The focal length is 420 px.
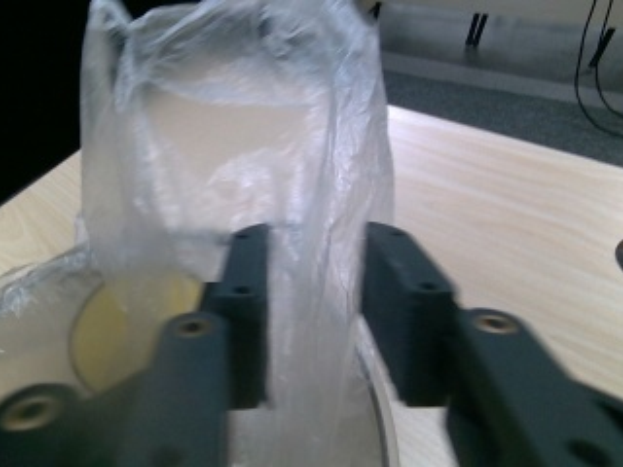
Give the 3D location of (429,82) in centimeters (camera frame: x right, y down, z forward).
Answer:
(42.5, -54.9, 157.0)

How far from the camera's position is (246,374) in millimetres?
79

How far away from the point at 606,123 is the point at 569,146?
15.2cm

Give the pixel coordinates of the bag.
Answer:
[257, 125]

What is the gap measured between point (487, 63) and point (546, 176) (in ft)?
4.670

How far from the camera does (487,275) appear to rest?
31.6cm

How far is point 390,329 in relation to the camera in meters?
0.085

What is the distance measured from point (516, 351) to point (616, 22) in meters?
1.508

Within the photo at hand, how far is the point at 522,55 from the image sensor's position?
1.588 meters

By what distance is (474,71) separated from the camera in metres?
1.573

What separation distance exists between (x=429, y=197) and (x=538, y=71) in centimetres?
144.1

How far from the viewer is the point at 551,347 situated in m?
0.277

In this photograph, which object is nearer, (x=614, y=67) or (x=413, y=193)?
(x=413, y=193)

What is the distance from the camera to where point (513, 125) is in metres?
1.364

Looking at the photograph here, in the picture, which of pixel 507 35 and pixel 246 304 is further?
pixel 507 35

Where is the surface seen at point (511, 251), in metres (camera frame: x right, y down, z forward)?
(0.148, 0.014, 0.326)

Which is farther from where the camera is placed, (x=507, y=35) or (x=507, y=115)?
(x=507, y=35)

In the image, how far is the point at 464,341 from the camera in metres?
0.066
